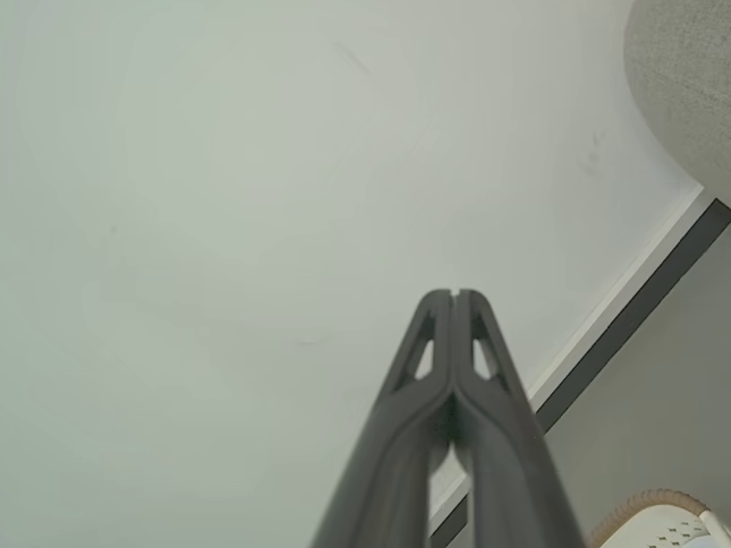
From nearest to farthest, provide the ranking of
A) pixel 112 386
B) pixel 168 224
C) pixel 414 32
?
pixel 414 32, pixel 168 224, pixel 112 386

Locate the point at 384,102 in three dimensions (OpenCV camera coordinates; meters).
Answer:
(0.018, -0.170, 0.547)

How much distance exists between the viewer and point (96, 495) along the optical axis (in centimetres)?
80.4

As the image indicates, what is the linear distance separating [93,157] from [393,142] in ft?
0.952

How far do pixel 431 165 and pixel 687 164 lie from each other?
0.278 meters

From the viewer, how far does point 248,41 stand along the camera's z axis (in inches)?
20.61

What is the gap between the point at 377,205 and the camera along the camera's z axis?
60.0cm

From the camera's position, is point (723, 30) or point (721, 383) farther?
point (721, 383)

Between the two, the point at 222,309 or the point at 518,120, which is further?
the point at 222,309

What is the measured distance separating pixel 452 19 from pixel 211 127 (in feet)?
0.829

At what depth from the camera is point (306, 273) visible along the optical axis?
63.9 cm

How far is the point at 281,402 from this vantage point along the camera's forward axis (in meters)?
0.730

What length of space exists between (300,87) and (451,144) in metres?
0.156

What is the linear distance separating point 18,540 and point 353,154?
738 mm

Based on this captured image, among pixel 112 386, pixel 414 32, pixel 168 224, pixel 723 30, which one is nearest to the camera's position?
pixel 723 30

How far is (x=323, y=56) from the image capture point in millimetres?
528

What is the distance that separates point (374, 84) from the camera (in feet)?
1.768

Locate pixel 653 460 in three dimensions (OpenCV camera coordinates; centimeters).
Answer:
(33.2, 21.8, 59.7)

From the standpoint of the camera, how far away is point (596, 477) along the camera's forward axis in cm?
67.0

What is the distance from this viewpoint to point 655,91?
33.9cm

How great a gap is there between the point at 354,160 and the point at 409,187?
6.4cm

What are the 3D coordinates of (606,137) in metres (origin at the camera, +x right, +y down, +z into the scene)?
(0.255, -0.147, 0.557)
